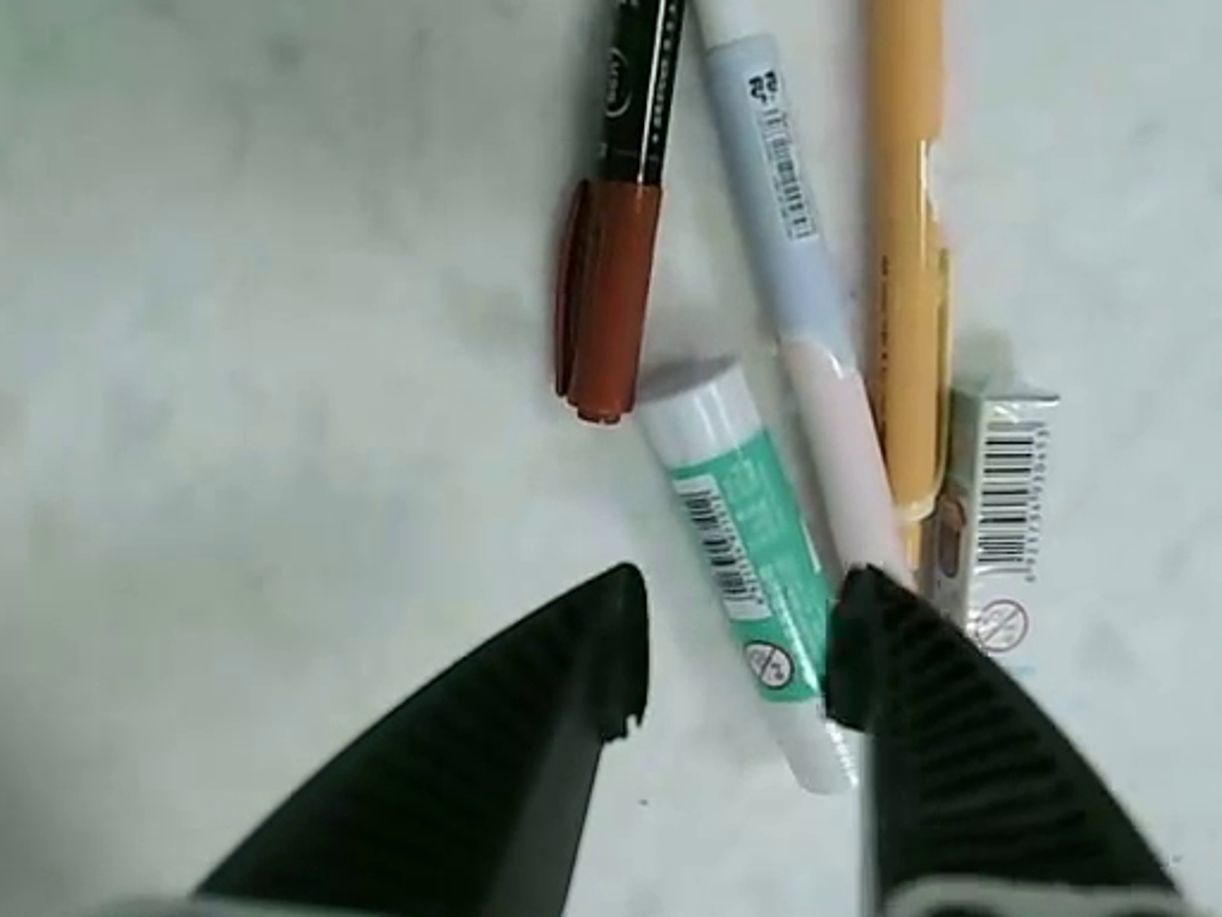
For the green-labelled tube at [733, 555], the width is 2 cm.
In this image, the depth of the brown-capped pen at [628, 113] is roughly 18 cm.
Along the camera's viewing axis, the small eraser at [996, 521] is 20 cm out.
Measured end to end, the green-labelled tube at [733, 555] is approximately 8 cm.
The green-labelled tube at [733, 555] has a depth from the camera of 19 cm.
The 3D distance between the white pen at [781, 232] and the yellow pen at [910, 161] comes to 3 cm.
